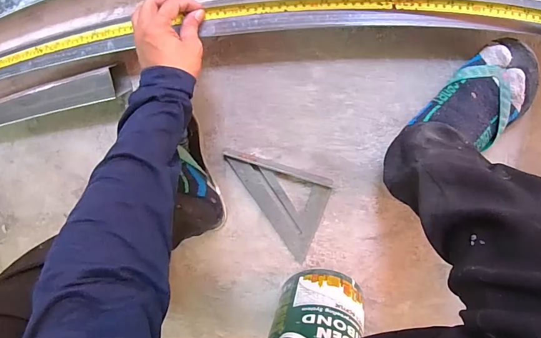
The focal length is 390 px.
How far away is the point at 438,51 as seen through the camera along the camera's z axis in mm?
470

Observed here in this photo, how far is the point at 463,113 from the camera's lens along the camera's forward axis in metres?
0.45

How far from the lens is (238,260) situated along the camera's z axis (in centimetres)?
70.3

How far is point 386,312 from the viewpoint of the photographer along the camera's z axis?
0.70 m

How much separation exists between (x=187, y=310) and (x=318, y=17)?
2.097 feet

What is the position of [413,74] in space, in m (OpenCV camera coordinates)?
(0.198, -0.131, 0.497)

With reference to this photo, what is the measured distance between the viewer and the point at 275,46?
0.51m

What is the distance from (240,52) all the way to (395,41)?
213 mm

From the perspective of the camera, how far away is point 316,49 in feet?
1.65

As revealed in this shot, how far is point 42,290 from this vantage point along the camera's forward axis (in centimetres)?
25.7

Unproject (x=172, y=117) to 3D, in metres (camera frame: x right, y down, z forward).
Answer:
(-0.105, -0.056, 0.404)

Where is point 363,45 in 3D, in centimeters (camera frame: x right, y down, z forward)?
(12.4, -16.5, 48.5)

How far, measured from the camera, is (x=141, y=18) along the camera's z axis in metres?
0.42

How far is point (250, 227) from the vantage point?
66.6 centimetres
